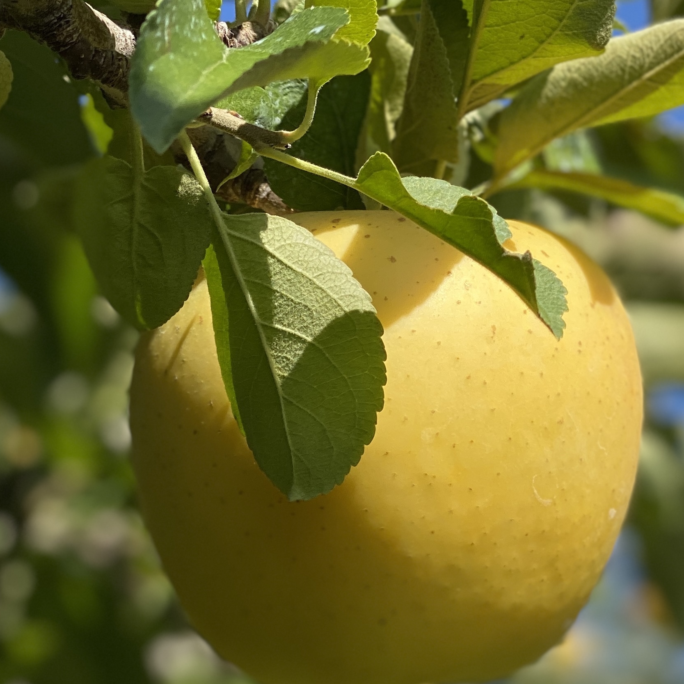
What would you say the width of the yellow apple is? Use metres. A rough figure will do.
0.08 metres
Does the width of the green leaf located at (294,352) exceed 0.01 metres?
yes
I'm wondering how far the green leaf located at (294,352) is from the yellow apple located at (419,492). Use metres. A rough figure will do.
0.03 metres
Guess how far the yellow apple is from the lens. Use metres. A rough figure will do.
0.24 metres
